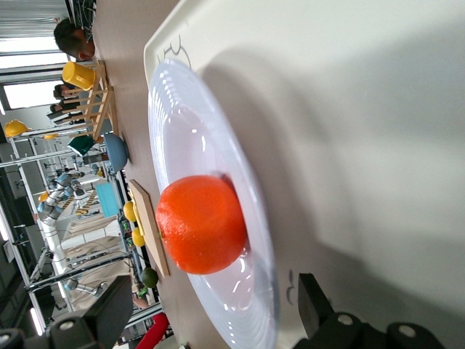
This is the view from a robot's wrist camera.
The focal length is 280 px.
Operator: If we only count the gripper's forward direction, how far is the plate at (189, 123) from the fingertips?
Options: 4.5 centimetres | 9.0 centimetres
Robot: 9.0 centimetres
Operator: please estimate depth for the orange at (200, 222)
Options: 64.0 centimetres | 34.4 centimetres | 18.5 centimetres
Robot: 18.5 centimetres
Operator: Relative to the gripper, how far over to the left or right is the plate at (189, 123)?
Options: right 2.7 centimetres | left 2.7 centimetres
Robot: left 2.7 centimetres
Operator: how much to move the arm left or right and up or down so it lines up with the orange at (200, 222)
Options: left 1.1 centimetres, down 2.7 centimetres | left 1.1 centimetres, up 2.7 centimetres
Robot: left 1.1 centimetres, up 2.7 centimetres
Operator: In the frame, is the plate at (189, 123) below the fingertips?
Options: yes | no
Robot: no
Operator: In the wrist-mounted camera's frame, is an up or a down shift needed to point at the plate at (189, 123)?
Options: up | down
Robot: up
